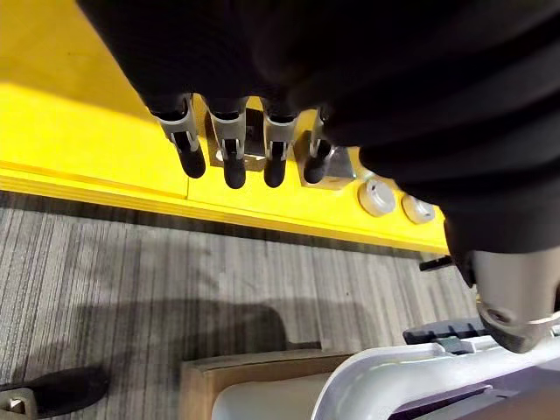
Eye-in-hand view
Say the depth of the surface at (52, 153). Report lengths in centimeters.
35.8

What's the distance from my viewpoint to the surface at (193, 229)? Report lengths in centimeters.
62.4

Please identify which of the surface at (272, 327) and the surface at (21, 57) is nearest the camera.
surface at (21, 57)

How far would I have to move to get from the surface at (185, 119) to the surface at (193, 229) in a straight line? Report lengths in centimeters.
54.4

closer one? the surface at (185, 119) / the surface at (94, 196)
surface at (185, 119)

Is the surface at (180, 223) more distant from the camera than 40 cm?
yes

Give me the direct distance from the surface at (21, 57) to the surface at (52, 153). Report lengths in centimeters.
16.1

